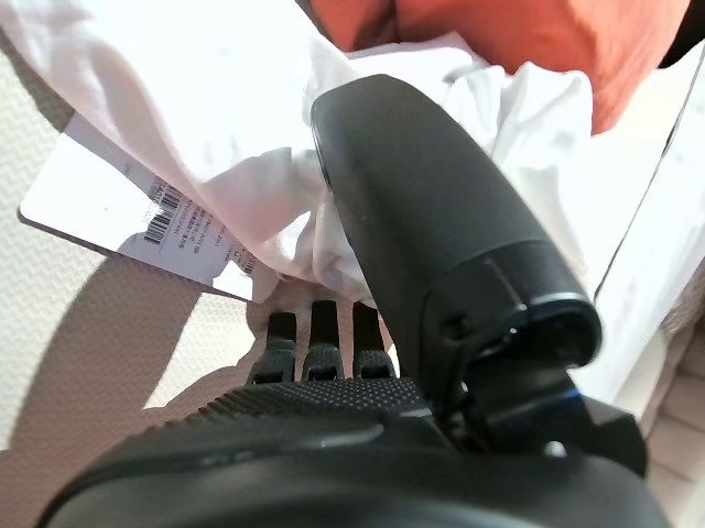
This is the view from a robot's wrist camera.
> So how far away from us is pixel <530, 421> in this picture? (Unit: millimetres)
around 50 mm
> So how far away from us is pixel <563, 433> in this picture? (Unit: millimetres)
around 50 mm
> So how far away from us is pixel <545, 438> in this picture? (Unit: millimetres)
around 50 mm
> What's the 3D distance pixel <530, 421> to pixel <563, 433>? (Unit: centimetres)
around 0.5 cm
